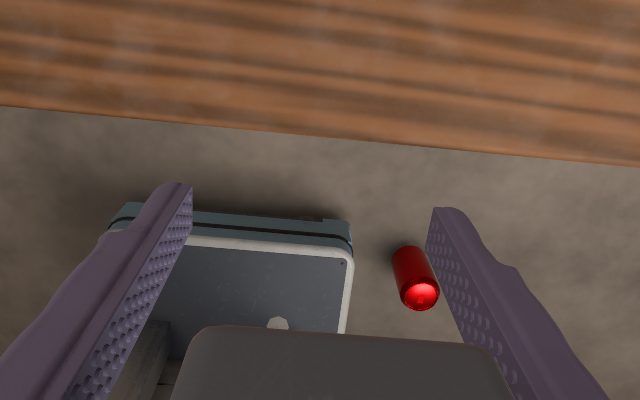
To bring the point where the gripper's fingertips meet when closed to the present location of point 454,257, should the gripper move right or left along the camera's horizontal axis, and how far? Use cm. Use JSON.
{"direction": "right", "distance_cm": 4.1}

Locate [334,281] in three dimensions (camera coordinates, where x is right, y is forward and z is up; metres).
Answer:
(0.032, 1.082, -0.180)

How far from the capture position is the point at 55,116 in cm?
115.2

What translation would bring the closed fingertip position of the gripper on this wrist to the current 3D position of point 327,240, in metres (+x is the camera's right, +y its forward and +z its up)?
(0.019, 0.925, -0.084)

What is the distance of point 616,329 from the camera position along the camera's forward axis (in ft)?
4.650

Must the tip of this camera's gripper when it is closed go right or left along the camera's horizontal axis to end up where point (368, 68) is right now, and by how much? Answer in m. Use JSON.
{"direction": "right", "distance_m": 0.038}

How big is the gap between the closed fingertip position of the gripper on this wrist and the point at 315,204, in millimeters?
1081

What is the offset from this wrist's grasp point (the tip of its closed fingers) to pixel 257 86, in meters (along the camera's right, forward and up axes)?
(-0.043, 0.191, 0.089)

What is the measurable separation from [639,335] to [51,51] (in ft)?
5.359

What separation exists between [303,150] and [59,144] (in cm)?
58.6

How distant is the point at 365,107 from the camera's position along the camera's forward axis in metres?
0.367

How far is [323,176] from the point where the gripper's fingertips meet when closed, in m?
1.053

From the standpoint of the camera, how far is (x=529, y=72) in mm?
358

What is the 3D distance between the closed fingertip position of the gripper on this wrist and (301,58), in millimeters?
213

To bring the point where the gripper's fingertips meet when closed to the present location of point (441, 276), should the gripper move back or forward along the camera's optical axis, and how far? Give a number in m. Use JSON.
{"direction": "back", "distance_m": 0.019}

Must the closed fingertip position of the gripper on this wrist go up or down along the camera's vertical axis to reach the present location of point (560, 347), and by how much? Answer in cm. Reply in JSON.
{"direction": "down", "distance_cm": 2.5}

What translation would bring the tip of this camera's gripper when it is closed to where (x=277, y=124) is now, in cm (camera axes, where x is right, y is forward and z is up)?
(-2.9, 20.2, 6.3)

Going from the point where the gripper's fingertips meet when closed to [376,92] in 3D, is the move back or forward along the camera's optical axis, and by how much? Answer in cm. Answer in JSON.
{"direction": "forward", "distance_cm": 19.4}

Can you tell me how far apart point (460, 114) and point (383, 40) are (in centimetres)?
8.1

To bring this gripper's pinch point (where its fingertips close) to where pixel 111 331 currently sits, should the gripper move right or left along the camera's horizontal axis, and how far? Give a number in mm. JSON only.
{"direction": "left", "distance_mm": 39}
